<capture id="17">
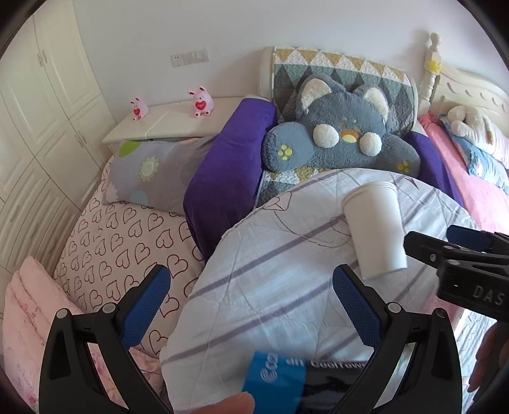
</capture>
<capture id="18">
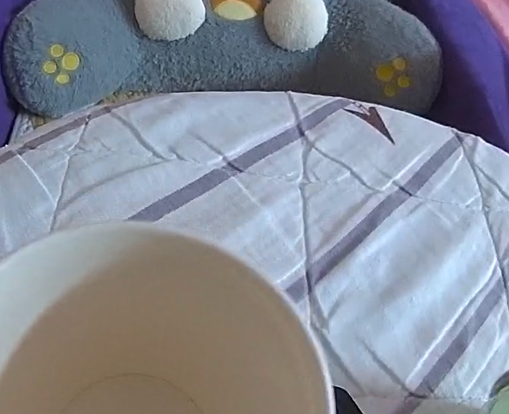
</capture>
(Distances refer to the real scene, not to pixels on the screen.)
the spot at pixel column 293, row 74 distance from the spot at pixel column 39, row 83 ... 35.7 cm
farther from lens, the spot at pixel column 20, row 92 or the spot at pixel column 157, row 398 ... the spot at pixel column 20, row 92
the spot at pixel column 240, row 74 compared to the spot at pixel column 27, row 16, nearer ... the spot at pixel column 27, row 16
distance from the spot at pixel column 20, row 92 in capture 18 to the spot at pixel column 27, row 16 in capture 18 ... 10.7 cm
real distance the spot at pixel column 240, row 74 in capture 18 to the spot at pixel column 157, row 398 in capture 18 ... 58.5 cm
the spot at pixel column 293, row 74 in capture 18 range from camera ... 65.3 cm
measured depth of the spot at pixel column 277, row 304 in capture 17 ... 18.0 cm
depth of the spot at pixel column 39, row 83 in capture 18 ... 54.6 cm
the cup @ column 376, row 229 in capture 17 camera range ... 16.2 cm
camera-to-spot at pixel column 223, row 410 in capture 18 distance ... 10.0 cm
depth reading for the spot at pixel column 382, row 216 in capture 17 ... 16.2 cm
